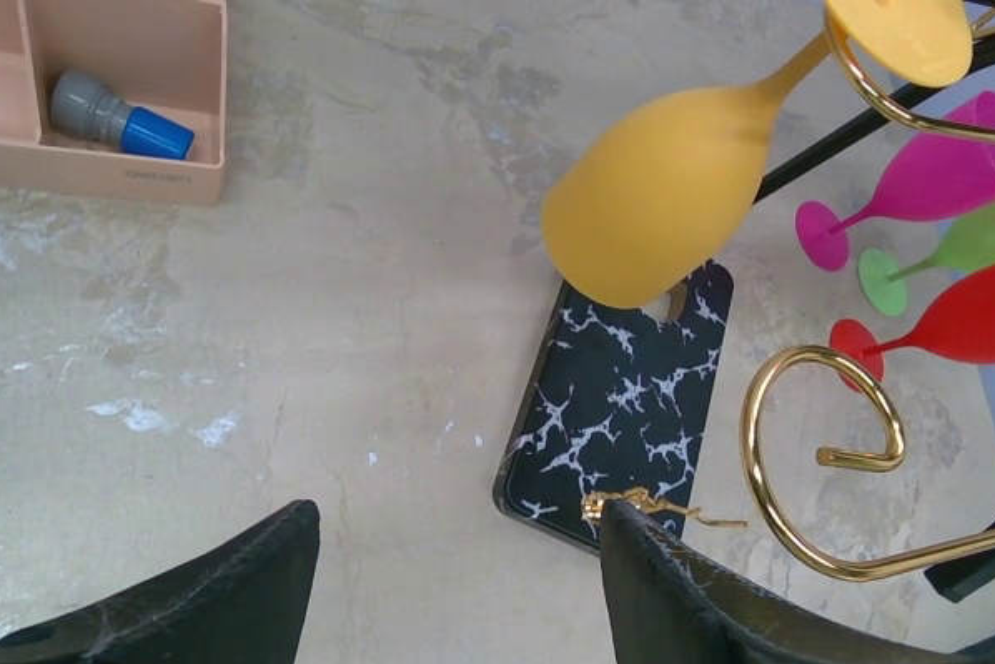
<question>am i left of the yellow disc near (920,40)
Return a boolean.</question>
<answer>True</answer>
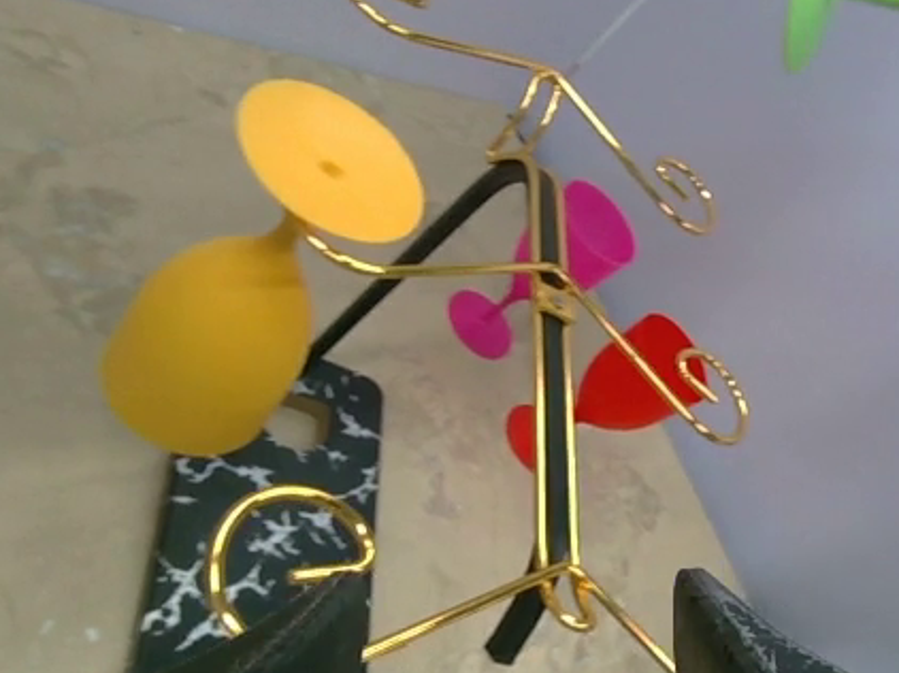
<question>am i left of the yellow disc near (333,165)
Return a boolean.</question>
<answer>False</answer>
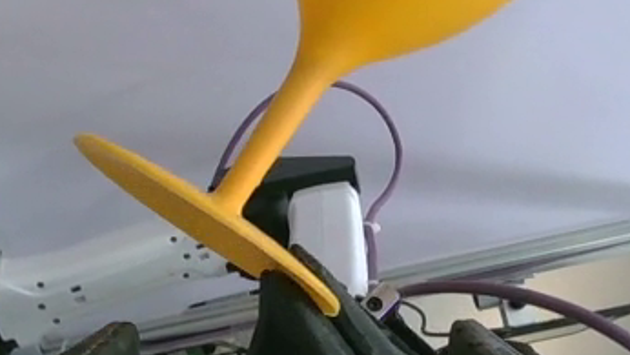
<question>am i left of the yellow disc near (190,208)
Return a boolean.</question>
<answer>False</answer>
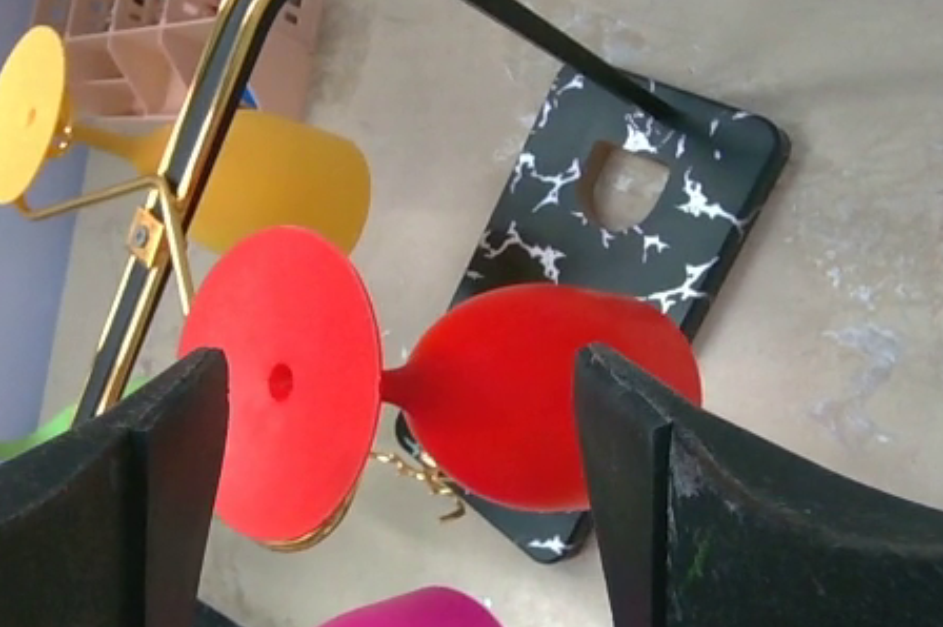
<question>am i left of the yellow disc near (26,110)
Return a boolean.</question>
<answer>False</answer>
